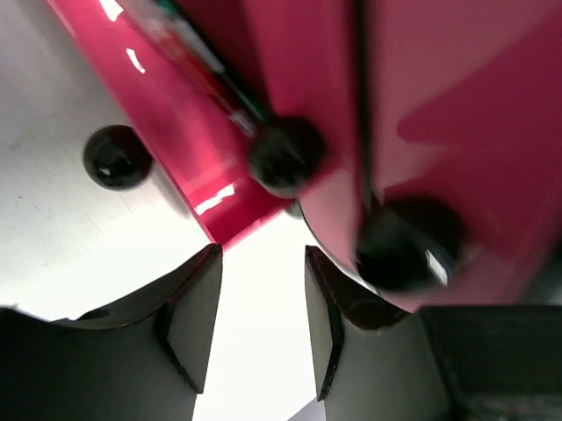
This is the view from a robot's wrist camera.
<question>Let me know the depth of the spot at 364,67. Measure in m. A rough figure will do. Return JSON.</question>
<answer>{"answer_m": 0.09}</answer>
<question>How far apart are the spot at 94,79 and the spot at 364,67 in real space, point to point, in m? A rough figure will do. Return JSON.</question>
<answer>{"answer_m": 0.14}</answer>
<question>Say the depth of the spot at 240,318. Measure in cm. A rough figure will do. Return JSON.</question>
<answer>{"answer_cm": 37}</answer>
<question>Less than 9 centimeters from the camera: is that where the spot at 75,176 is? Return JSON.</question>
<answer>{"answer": false}</answer>
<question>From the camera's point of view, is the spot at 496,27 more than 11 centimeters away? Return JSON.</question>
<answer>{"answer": false}</answer>
